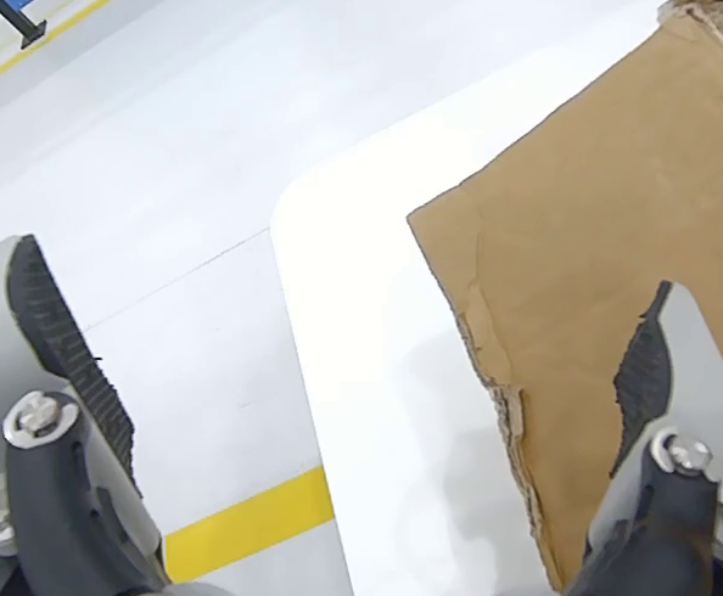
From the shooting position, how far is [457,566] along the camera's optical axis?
1.112ft

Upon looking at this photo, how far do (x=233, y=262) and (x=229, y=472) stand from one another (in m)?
0.479

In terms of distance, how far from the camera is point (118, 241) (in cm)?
155.7

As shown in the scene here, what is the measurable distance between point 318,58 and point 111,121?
76.5 cm

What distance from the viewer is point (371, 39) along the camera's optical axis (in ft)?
5.051

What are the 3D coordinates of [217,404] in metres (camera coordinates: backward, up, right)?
(-1.192, -0.215, -0.291)

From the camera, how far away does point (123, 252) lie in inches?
60.10

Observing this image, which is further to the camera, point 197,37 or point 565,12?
point 197,37

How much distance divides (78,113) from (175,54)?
1.354 feet

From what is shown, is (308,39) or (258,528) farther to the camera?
(308,39)

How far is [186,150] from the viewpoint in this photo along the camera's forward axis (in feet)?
5.352

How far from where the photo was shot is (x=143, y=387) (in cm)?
128.7

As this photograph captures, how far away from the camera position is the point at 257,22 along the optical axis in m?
1.813

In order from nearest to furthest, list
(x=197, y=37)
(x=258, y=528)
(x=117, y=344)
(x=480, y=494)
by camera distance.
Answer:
(x=480, y=494)
(x=258, y=528)
(x=117, y=344)
(x=197, y=37)

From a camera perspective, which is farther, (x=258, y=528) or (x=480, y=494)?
(x=258, y=528)

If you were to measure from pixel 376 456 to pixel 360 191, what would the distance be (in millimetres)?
229

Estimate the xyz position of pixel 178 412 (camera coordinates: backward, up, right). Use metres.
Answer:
(-1.222, -0.239, -0.380)

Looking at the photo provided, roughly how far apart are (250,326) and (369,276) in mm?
829

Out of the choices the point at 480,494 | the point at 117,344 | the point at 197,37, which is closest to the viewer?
the point at 480,494

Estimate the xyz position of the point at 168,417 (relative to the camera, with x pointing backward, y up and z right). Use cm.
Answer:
(-122.7, -25.0, -40.2)

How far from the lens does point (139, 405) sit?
4.160 feet

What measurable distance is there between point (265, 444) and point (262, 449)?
1.1 cm

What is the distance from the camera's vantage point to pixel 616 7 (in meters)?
1.265
